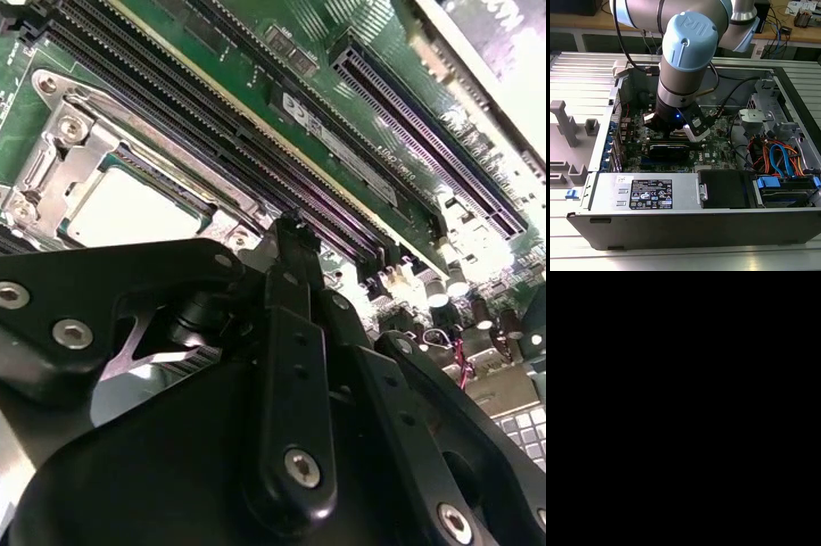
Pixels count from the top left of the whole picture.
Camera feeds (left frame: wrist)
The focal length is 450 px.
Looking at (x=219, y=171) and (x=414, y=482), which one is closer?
(x=414, y=482)

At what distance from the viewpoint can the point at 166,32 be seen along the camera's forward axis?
0.096 metres

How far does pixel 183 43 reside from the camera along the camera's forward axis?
3.87 inches

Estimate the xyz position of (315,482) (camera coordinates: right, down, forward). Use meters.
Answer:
(0.006, 0.029, 0.063)

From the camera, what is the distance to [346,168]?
12.7 cm

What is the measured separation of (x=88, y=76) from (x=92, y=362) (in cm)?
10.3

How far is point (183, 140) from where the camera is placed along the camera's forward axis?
146 mm

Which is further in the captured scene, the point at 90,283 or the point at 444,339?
the point at 444,339

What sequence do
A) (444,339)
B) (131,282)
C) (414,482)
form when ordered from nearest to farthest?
(414,482) → (131,282) → (444,339)

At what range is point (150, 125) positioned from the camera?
5.64 inches

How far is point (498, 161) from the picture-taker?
0.485ft

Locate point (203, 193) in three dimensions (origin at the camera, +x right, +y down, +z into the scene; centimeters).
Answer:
(-2.5, -2.8, 16.0)

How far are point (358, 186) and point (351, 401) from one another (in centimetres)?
6.2

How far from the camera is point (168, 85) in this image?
13.0cm

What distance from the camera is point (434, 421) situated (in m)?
0.100

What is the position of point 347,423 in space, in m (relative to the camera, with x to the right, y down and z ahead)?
(0.014, 0.029, 0.086)

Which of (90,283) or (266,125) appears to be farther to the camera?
(266,125)

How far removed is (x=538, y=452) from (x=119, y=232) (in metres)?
0.182

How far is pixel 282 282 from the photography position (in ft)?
0.386

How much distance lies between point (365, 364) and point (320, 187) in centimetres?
7.8

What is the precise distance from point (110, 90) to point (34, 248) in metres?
0.080

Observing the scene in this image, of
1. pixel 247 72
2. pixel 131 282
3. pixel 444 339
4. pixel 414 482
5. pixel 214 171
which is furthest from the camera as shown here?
pixel 444 339

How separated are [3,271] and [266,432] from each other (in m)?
0.051
